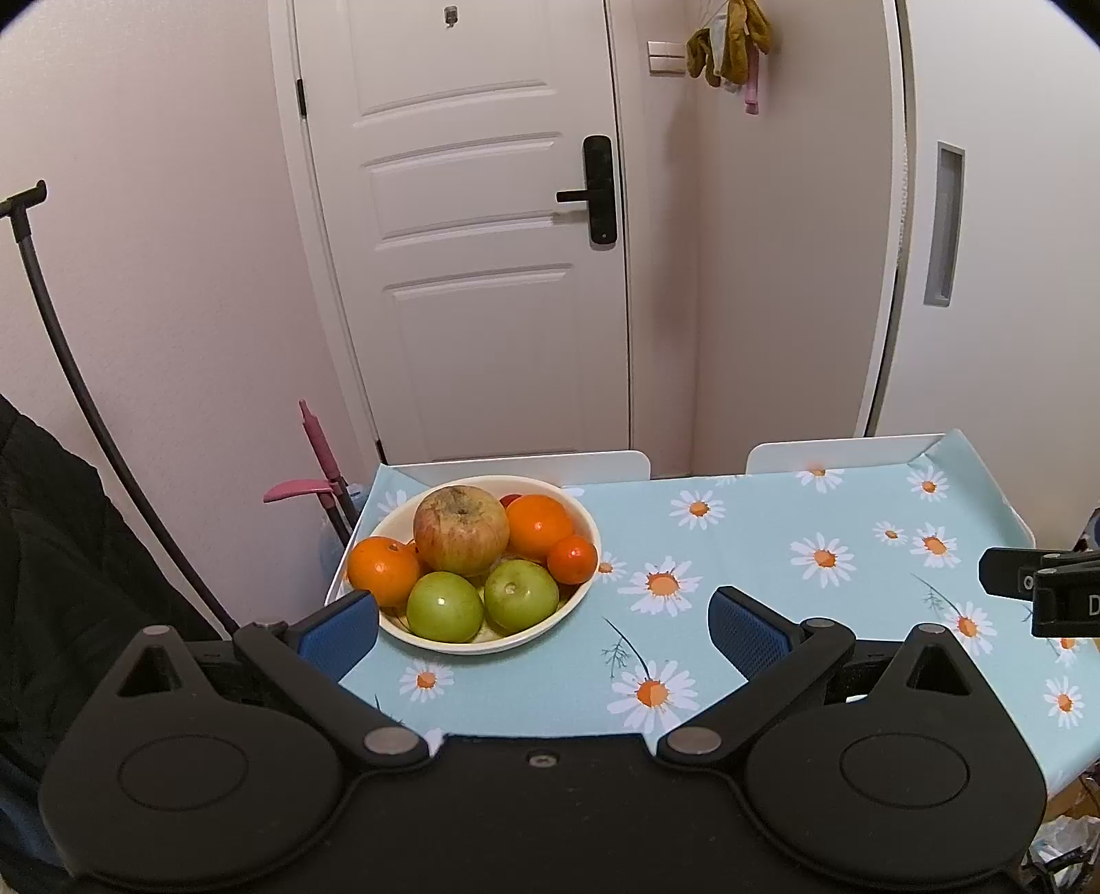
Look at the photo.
1. Is a finger opening of 89 millimetres too small for the small red-orange fruit at (573, 558)?
no
2. how far and which way, in camera directions (left/right, up/down, forward/back), is the small red-orange fruit at (573, 558) from the large brownish apple at (461, 530)? Report lengths in mm. No need to be exact.
right 79; down 19; forward 1
